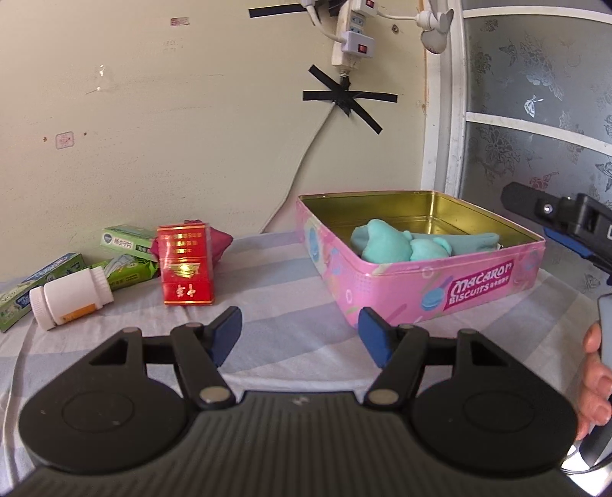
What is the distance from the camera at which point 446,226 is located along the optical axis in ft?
1.716

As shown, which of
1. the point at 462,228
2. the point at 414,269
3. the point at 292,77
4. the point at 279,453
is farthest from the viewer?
the point at 462,228

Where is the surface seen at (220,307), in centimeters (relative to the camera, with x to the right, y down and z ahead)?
(-8.4, 6.7, 29.7)

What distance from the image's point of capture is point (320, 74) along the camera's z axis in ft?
1.498

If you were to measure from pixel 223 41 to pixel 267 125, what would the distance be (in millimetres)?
172

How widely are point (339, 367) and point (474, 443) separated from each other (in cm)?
18.9

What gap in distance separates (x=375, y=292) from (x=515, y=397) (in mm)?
192

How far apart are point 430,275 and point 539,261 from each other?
0.212m

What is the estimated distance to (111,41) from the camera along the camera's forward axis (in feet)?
0.929

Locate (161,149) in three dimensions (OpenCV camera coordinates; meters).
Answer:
(-0.214, -0.153, 0.395)

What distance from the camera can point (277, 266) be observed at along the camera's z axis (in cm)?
39.2

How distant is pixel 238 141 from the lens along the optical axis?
0.445m

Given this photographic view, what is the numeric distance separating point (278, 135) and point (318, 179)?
0.384ft

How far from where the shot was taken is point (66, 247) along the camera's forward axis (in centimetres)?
36.9

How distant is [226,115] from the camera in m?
0.420

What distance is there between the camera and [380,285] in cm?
23.8

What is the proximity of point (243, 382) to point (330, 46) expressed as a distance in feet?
1.803

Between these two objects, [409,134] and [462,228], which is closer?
[462,228]

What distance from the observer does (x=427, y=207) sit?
0.561 meters

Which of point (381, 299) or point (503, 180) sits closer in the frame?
point (381, 299)

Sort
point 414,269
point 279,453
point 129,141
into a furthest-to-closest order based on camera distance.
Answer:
point 129,141 > point 414,269 > point 279,453

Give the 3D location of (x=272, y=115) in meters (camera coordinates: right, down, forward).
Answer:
(-0.044, -0.224, 0.453)

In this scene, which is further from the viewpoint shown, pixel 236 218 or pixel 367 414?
pixel 236 218
